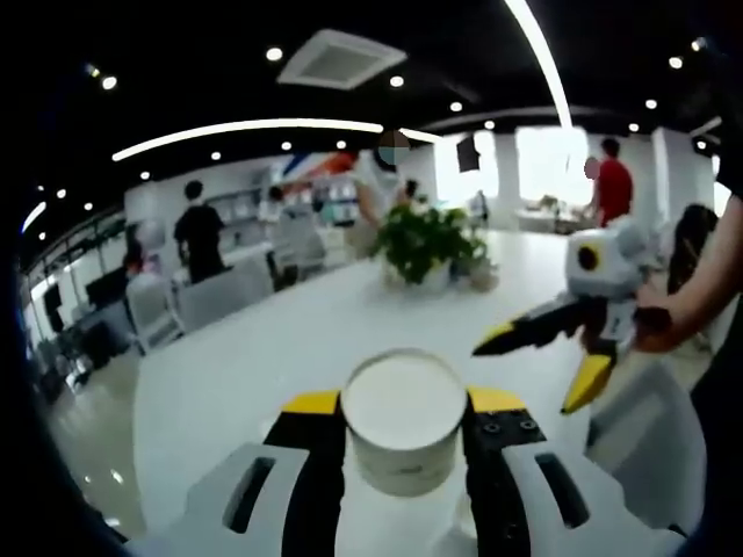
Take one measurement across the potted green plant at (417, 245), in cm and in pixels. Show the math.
Real size ≈ 39.1 cm
Edge pixels: (376, 242), (484, 250)
Size in pixels = √((484 - 376)² + (250 - 242)²) = 108 px
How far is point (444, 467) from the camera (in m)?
0.096
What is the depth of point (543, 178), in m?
4.128
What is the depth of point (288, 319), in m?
0.826
